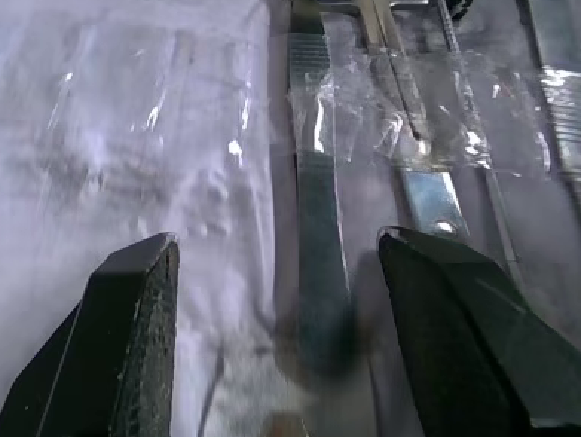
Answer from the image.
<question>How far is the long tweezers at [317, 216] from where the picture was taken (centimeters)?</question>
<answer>11.5 centimeters</answer>
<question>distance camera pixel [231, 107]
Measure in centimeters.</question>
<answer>12.6 centimeters</answer>
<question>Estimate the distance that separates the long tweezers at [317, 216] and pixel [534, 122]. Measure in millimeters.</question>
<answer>57 millimeters</answer>
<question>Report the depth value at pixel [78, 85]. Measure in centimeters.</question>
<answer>12.2 centimeters</answer>
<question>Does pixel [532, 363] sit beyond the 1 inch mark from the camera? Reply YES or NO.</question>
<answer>YES</answer>
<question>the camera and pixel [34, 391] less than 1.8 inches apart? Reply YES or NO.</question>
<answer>NO</answer>
